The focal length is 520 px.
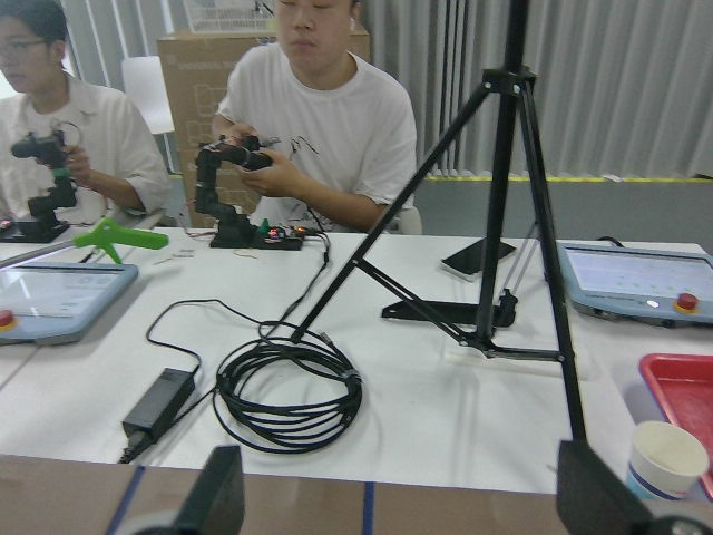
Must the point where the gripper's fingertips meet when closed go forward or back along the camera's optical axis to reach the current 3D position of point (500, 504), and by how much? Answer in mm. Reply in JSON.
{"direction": "forward", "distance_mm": 335}

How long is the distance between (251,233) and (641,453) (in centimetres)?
83.0

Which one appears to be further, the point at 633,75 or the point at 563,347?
the point at 633,75

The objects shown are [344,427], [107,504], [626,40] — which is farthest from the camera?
[626,40]

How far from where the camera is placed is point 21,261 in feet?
3.07

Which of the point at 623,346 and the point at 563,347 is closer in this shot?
the point at 563,347

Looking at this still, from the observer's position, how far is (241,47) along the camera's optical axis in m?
2.28

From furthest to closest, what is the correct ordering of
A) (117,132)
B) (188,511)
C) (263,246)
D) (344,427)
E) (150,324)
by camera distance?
(117,132) > (263,246) > (150,324) > (344,427) > (188,511)

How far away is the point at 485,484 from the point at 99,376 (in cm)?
56.4

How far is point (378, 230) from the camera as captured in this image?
69.6 cm

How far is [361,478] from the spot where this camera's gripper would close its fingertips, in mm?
492

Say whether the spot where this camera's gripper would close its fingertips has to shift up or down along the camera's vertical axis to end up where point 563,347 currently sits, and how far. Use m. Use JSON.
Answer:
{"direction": "down", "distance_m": 0.026}

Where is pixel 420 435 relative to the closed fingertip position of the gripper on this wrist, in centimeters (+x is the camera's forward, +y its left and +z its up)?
(50.7, -6.8, -15.8)

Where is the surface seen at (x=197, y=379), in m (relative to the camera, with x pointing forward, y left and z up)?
(0.757, 0.235, -0.163)

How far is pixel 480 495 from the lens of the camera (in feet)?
1.65

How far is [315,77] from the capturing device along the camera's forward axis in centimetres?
119.0

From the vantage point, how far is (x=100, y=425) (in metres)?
0.69

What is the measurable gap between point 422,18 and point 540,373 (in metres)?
2.71

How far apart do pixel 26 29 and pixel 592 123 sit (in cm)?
296.2

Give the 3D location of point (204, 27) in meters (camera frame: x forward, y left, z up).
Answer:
(2.349, 0.701, 1.091)

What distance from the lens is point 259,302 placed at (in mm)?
926

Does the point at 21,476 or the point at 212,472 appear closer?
the point at 212,472

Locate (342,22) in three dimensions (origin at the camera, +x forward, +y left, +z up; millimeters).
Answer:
(1054, 33, 498)

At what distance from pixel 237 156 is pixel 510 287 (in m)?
0.65

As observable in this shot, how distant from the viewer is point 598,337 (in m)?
0.83

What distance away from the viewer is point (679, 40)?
2.90m

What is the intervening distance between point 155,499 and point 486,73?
1.841ft
